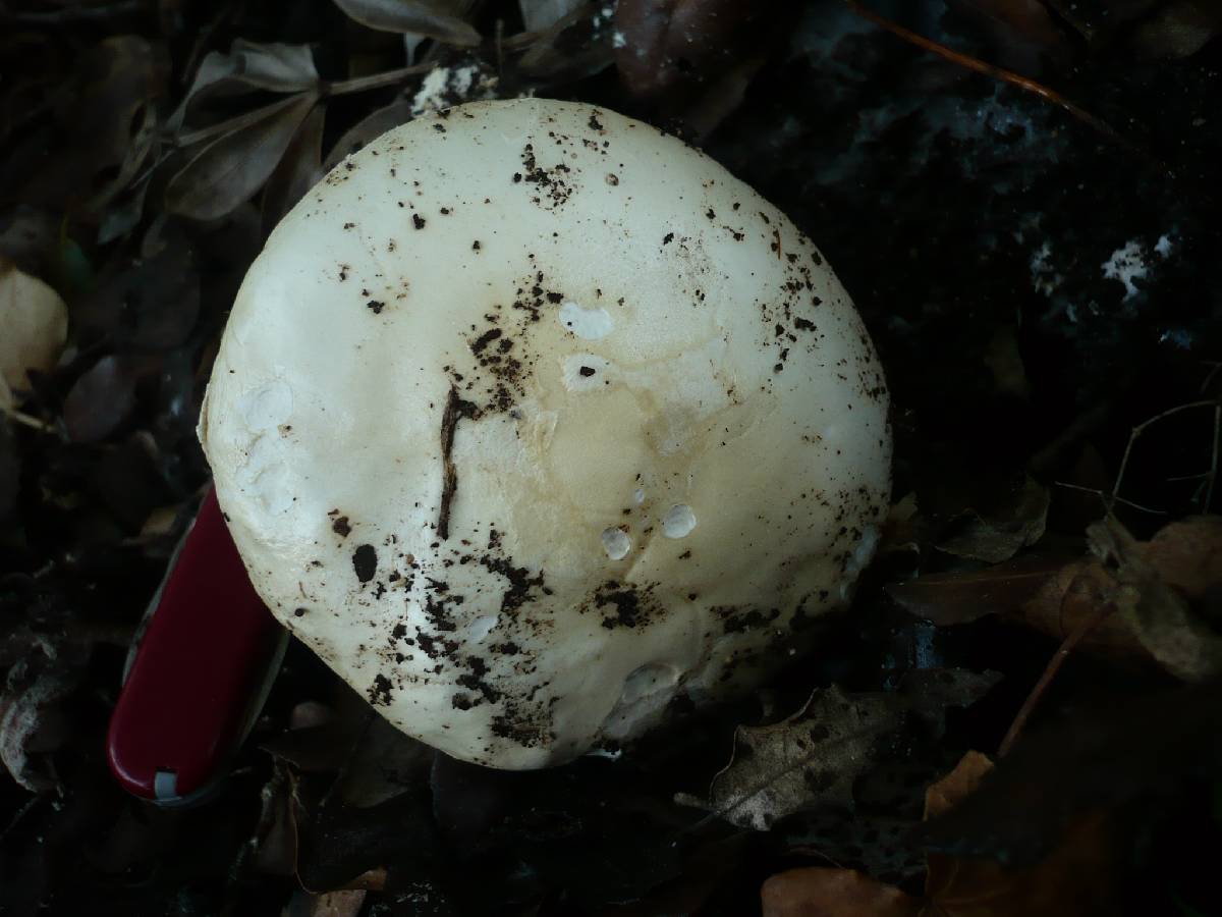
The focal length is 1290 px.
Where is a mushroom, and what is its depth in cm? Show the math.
Location: (546, 427)
Edges: (228, 329), (874, 534)
Size in pixels = sqrt((874 - 228)^2 + (534 - 329)^2) = 678 px
Actual size: about 11.1 cm
Depth = focal length * actual size / size in pixels = 1290 * 11.1 / 678 = 21.1 cm
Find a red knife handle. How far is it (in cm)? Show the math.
Location: (195, 668)
Edges: (158, 799), (214, 493)
Size in pixels = sqrt((214 - 158)^2 + (799 - 493)^2) = 311 px
Actual size: about 6.2 cm
Depth = focal length * actual size / size in pixels = 1290 * 6.2 / 311 = 25.7 cm
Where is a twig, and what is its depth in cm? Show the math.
Location: (1050, 675)
Edges: (997, 756), (1108, 603)
Size in pixels = sqrt((1108 - 997)^2 + (756 - 603)^2) = 189 px
Actual size: about 3.1 cm
Depth = focal length * actual size / size in pixels = 1290 * 3.1 / 189 = 21.2 cm
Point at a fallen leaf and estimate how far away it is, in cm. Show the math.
Location: (829, 746)
Edges: (682, 802), (992, 672)
Size in pixels = sqrt((992 - 682)^2 + (802 - 672)^2) = 336 px
Actual size: about 6.0 cm
Depth = focal length * actual size / size in pixels = 1290 * 6.0 / 336 = 23.0 cm
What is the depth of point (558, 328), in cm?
21.0
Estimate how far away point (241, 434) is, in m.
0.209
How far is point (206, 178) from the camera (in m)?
0.278
